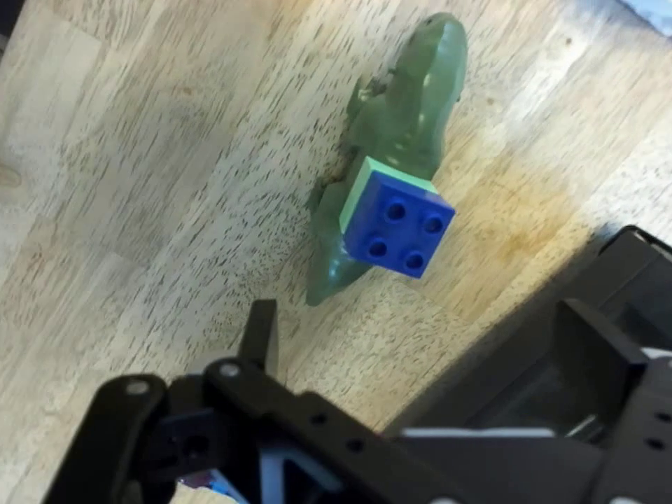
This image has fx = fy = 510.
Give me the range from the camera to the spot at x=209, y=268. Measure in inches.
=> 11.8
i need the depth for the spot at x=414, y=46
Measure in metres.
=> 0.232
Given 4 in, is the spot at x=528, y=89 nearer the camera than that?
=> No
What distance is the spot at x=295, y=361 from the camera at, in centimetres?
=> 33.7
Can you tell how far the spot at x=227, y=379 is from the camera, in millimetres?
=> 110
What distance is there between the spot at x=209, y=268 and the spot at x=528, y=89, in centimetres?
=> 20.1
